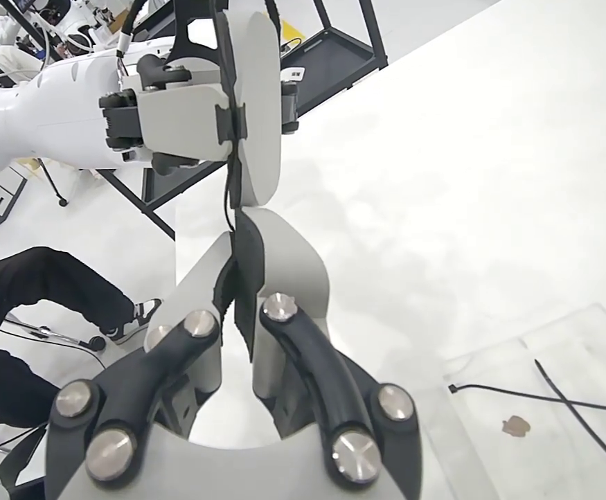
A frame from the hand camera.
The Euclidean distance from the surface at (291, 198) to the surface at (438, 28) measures 64 in.
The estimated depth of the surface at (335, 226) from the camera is 14 in.
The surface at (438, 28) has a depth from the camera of 60 in.
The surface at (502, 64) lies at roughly 15 in from the camera.
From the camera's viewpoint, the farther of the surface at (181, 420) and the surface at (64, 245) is the surface at (64, 245).
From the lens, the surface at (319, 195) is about 15 in away.
